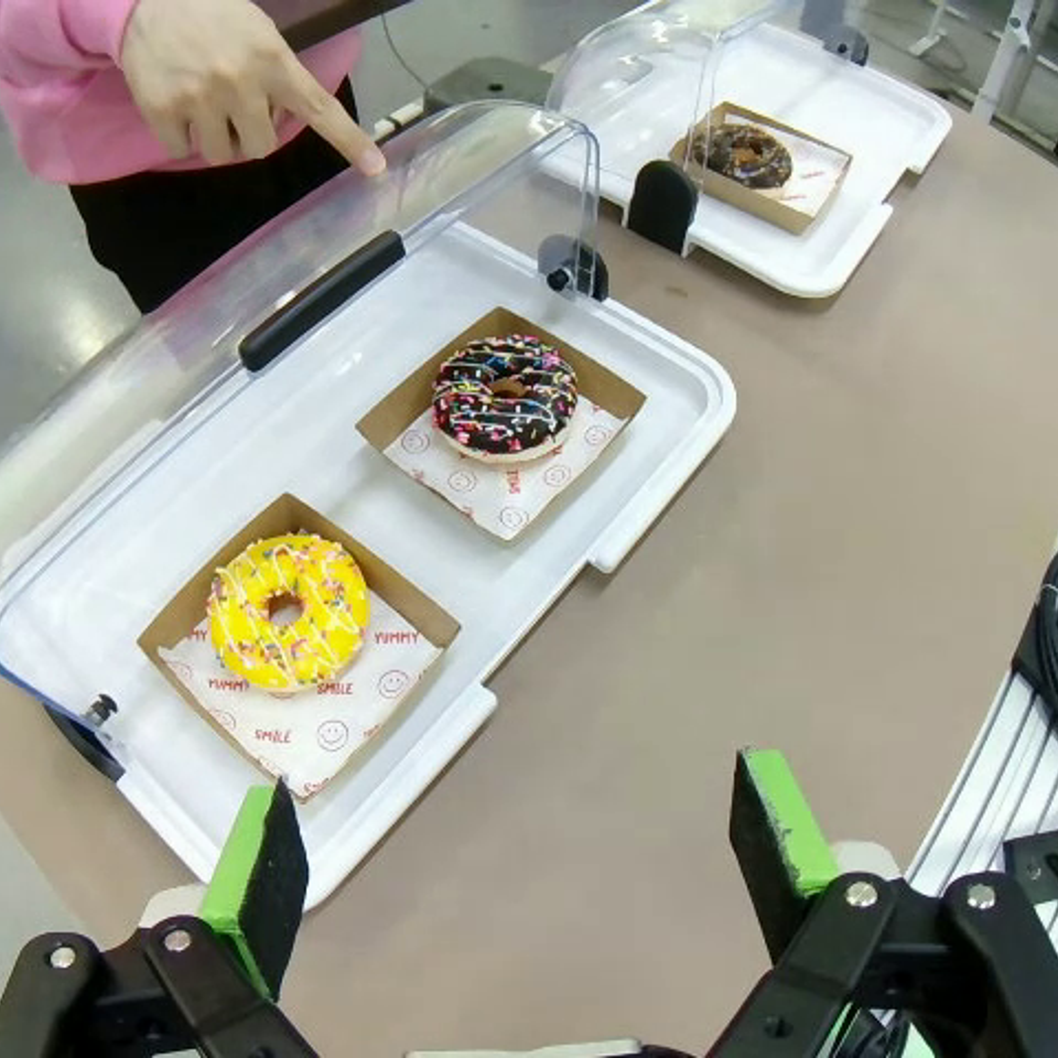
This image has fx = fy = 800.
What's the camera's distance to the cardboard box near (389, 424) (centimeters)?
about 51.0 cm
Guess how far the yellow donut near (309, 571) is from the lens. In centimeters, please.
about 44.3 cm
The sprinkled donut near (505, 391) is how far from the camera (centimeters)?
about 49.7 cm
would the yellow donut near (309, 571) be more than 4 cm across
yes
